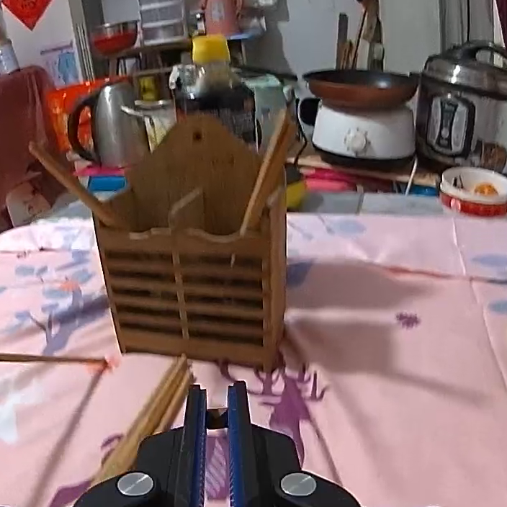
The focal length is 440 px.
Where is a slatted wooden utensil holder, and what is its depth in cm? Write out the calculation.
Position in the image: (191, 284)
Opposite edges: (190, 117), (190, 357)
Span in the image = 357 - 117 = 240 px
Physical span ≈ 20.2 cm
Distance from the camera = focal length × physical span / span in the image = 440 × 20.2 / 240 = 37.0 cm
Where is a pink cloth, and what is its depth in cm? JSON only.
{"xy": [403, 397], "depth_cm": 30.3}
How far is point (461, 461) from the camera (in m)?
0.242
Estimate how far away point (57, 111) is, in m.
1.999
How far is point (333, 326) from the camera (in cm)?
39.6
